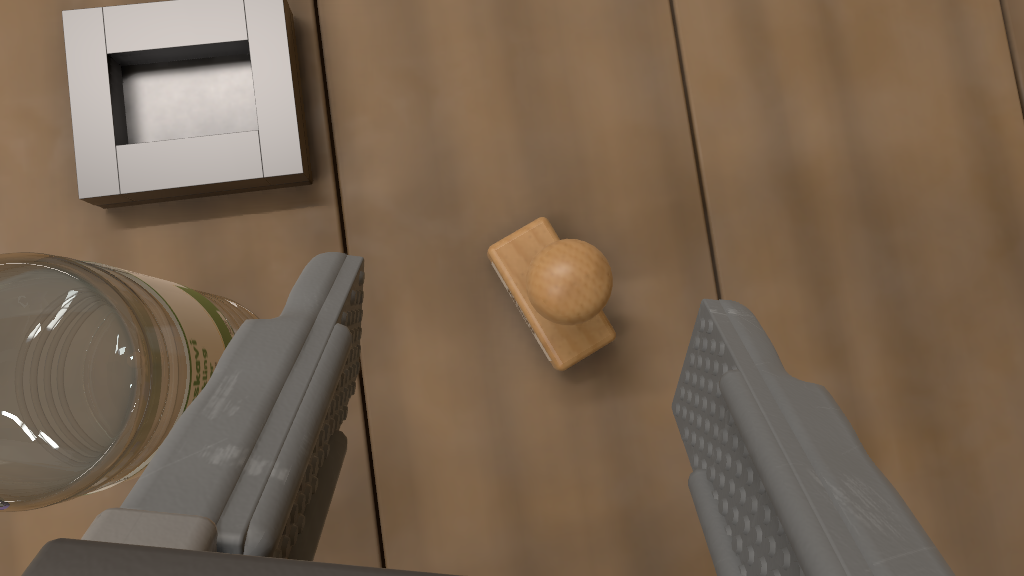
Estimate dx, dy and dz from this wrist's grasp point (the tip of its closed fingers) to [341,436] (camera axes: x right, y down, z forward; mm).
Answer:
(-33, 17, -24)

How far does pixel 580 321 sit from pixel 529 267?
0.027m

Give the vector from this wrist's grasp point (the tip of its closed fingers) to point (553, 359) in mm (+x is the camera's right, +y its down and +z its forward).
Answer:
(15, 20, 155)

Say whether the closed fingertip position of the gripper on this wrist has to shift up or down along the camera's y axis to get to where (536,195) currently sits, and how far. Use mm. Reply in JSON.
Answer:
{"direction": "up", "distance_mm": 52}

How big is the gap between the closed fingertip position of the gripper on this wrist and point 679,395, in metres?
0.035

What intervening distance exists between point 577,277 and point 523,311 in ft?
0.212

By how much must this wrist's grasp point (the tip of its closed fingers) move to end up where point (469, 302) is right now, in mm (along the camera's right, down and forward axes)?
(-22, -4, 170)

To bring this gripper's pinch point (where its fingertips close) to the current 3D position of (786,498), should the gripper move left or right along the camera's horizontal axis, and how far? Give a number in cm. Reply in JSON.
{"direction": "right", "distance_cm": 3.4}

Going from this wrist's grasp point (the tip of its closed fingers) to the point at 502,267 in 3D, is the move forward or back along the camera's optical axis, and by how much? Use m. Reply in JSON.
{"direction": "forward", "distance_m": 0.156}

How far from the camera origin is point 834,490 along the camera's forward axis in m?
0.098

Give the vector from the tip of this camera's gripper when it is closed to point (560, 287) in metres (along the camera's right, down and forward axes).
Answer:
(0.014, -0.010, 0.098)

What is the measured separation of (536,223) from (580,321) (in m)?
0.068

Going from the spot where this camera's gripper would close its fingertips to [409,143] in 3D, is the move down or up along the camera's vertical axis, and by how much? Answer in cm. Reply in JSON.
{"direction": "up", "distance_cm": 7.5}

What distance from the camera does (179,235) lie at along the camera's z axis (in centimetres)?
31.6

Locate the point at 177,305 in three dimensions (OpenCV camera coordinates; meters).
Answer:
(-0.098, 0.005, 0.213)

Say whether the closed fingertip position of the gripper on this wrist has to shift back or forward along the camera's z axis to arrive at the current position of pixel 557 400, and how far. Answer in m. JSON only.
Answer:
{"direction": "forward", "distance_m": 0.169}

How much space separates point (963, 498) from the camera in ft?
1.090

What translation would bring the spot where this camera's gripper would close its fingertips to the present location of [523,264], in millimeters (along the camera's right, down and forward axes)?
(2, -20, 156)

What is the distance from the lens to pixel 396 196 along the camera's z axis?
325mm

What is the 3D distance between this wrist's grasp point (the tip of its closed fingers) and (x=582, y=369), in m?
0.176
